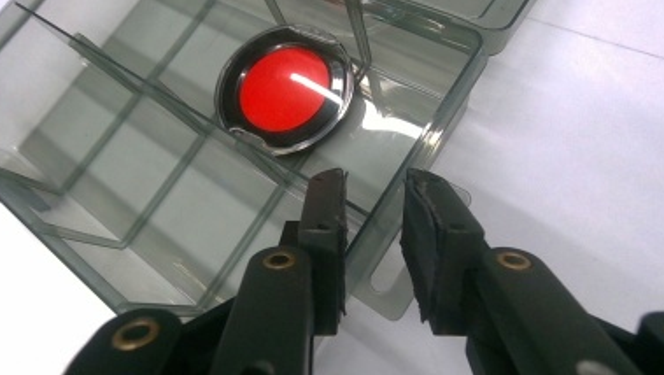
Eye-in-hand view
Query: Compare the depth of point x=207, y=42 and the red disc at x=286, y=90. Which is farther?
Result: point x=207, y=42
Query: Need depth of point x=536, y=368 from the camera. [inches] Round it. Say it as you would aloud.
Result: two inches
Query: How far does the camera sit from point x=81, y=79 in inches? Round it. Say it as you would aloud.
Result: eight inches
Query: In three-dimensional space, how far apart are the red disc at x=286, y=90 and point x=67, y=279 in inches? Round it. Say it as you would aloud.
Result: five inches
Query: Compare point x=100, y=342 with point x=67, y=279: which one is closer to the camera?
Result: point x=100, y=342
